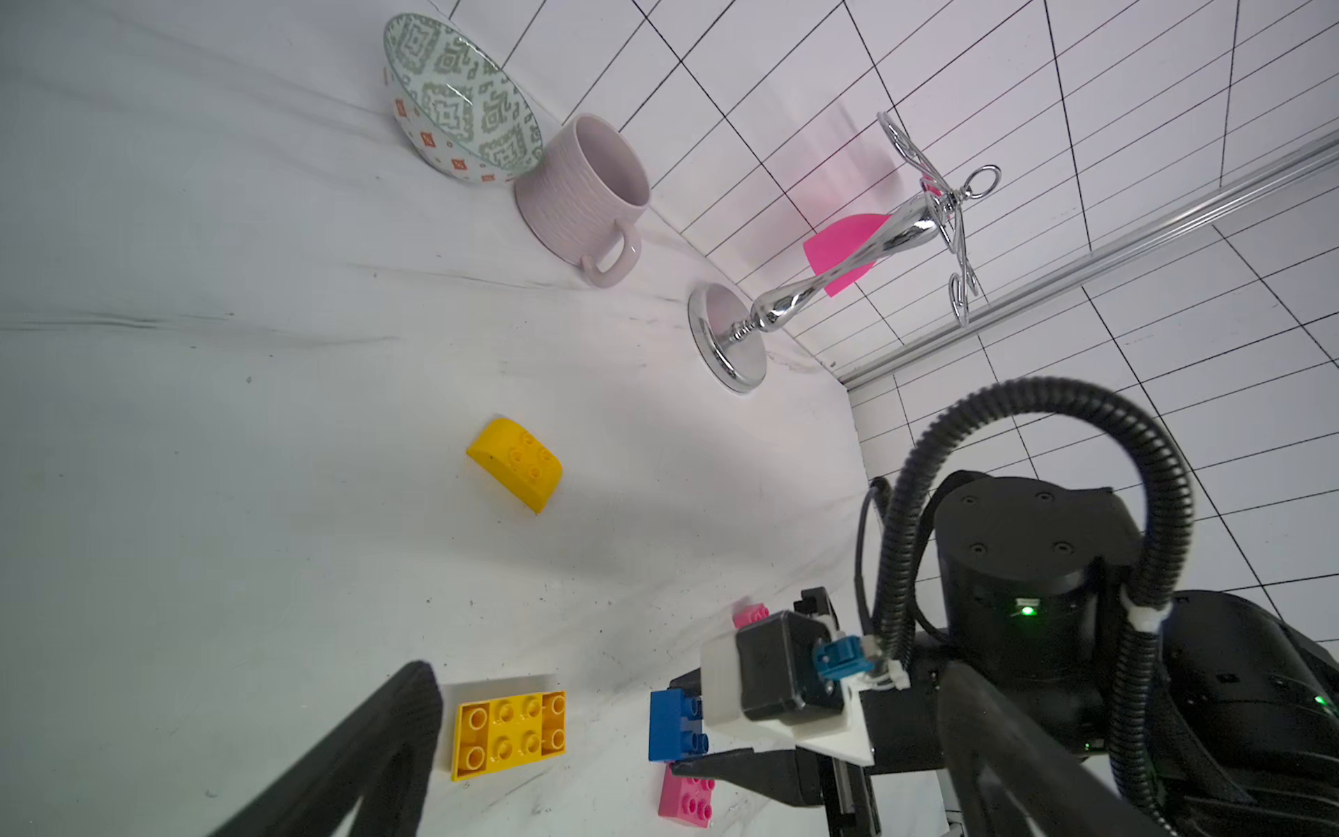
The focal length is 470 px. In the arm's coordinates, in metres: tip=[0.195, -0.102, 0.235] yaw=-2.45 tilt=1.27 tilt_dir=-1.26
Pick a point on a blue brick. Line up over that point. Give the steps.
Blue brick: pixel (676, 710)
Where the gripper would land: (317, 737)
Offset right in the picture ≈ 0.141 m
Offset up in the picture ≈ 0.013 m
Picture right, in the arm's axes = (cos(yaw), sin(yaw)) = (cos(-2.45), sin(-2.45)) = (-0.770, -0.638)
Picture up, in the arm's axes = (-sin(yaw), cos(yaw)) = (0.638, -0.770)
Move = offset right * picture right + offset up * picture up = 0.141 * (-0.770, -0.638) + 0.013 * (0.638, -0.770) = (-0.100, -0.100) m
Goal = tip + move = (0.195, -0.102) + (-0.100, -0.100) = (0.095, -0.202) m
Distance to move = sqrt((-0.100)^2 + (-0.100)^2) = 0.141 m
Lined up to begin with (within 0.02 m)? 0.141 >= 0.02, so no
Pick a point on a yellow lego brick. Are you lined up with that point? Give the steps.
Yellow lego brick: pixel (513, 457)
Where the gripper would land: (317, 737)
Offset right in the picture ≈ 0.048 m
Offset up in the picture ≈ 0.149 m
Picture right, in the arm's axes = (cos(yaw), sin(yaw)) = (cos(-2.45), sin(-2.45)) = (-0.770, -0.638)
Picture up, in the arm's axes = (-sin(yaw), cos(yaw)) = (0.638, -0.770)
Move = offset right * picture right + offset up * picture up = 0.048 * (-0.770, -0.638) + 0.149 * (0.638, -0.770) = (0.058, -0.145) m
Goal = tip + move = (0.195, -0.102) + (0.058, -0.145) = (0.253, -0.247) m
Distance to move = sqrt(0.058^2 + (-0.145)^2) = 0.156 m
Lined up (within 0.02 m)? 0.156 >= 0.02, so no
